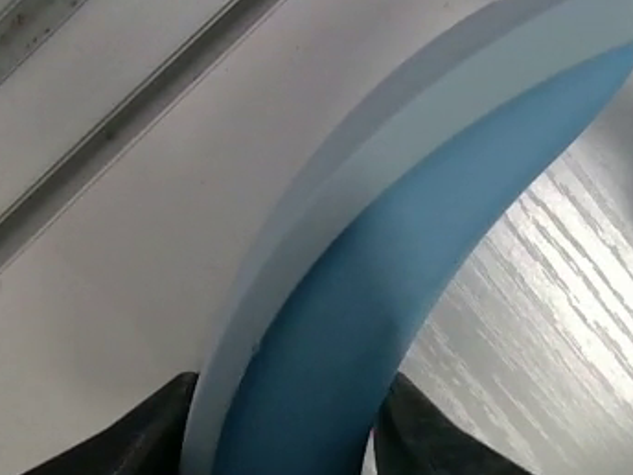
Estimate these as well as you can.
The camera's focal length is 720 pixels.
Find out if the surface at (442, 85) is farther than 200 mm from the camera Nope
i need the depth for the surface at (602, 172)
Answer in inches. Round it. 6 in
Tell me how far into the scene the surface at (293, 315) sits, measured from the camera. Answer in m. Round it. 0.10 m
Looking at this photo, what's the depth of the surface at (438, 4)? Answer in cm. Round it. 14 cm
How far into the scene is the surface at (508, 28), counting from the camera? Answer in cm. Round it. 8 cm
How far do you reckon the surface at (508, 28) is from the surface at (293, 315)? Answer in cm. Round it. 4 cm
